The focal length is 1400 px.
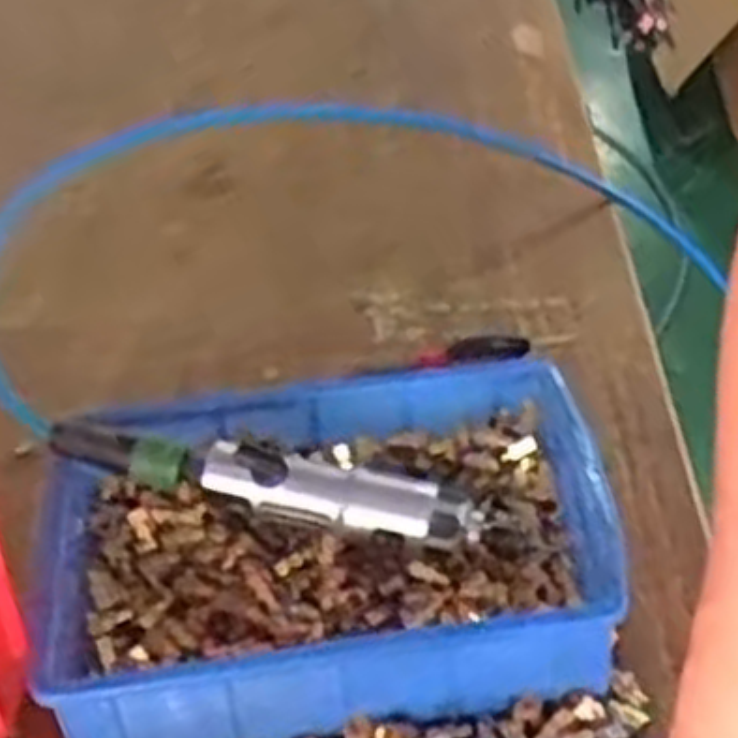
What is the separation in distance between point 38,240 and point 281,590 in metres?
0.430

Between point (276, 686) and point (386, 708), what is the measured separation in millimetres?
59

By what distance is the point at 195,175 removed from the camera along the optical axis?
1152 millimetres

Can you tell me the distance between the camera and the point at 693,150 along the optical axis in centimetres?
253.2

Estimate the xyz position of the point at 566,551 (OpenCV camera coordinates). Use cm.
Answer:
(10.8, 10.0, 76.1)

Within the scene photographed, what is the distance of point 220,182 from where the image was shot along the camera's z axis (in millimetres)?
1144

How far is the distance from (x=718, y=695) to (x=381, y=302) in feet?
1.925

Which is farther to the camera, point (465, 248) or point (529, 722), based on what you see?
point (465, 248)

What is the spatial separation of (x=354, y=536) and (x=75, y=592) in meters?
0.152

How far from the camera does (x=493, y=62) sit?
1322mm

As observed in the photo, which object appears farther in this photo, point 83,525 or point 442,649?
point 83,525

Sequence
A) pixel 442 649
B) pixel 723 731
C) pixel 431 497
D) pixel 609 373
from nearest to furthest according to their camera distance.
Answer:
1. pixel 723 731
2. pixel 442 649
3. pixel 431 497
4. pixel 609 373

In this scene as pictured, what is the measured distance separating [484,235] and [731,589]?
0.617m

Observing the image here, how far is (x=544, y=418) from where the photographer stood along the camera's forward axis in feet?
2.671

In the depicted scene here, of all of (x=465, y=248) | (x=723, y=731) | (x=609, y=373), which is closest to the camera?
(x=723, y=731)

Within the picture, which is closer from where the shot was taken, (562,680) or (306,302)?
(562,680)

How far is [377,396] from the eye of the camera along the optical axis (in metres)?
0.824

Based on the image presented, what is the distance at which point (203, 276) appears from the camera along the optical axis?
109.5 centimetres

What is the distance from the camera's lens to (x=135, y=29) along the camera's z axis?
1.400m

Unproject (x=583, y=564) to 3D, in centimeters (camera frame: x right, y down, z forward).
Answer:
(11.5, 10.5, 74.9)

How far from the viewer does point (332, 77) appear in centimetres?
133.3

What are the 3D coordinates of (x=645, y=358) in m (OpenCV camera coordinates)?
(0.193, -0.007, 0.967)

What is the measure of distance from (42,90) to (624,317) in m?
0.654
